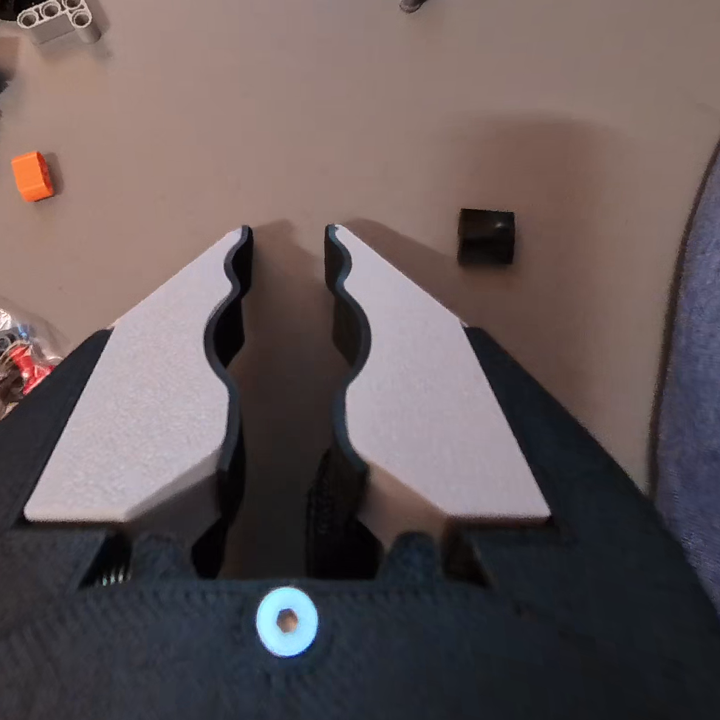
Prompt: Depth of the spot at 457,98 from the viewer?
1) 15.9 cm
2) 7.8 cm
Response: 1

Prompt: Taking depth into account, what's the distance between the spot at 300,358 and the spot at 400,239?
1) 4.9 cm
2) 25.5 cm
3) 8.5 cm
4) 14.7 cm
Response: 1

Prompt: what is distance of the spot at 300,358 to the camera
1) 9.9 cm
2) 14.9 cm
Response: 2

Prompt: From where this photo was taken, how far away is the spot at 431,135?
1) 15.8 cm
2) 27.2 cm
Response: 1

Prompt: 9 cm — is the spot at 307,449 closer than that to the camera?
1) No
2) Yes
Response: 1

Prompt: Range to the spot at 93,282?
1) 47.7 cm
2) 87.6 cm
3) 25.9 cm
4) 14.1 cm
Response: 4

